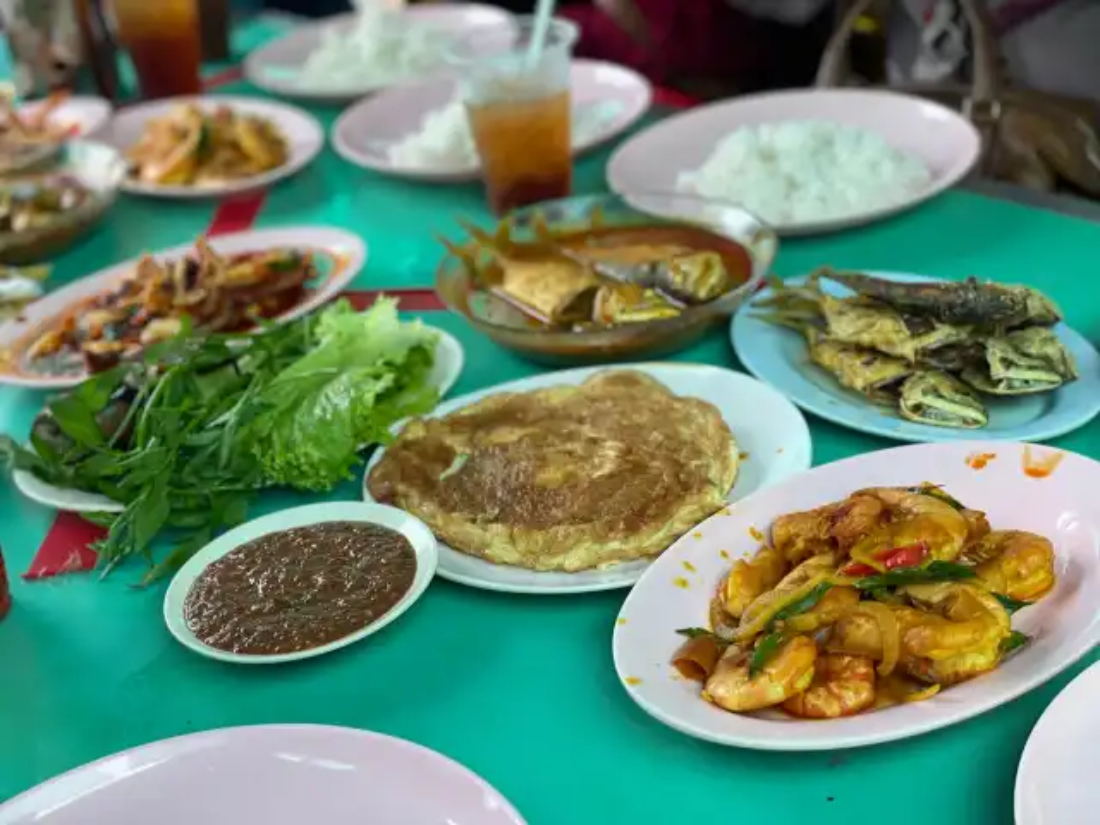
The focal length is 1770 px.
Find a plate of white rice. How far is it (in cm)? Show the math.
Location: (803, 155)
Opposite edges: (611, 162), (978, 152)
Span in the image = sqrt((978 - 611)^2 + (162 - 152)^2) = 367 px
Actual span ≈ 24.4 cm
Depth = focal length * actual span / span in the image = 1770 * 24.4 / 367 = 117.7 cm
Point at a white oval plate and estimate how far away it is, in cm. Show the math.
Location: (102, 504)
Opposite edges: (33, 501), (463, 356)
Span in the image = sqrt((463 - 33)^2 + (501 - 356)^2) = 454 px
Actual span ≈ 23.6 cm
Depth = focal length * actual span / span in the image = 1770 * 23.6 / 454 = 92.0 cm
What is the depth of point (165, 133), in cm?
137.2
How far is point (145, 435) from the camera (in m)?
0.916
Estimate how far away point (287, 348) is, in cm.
98.4
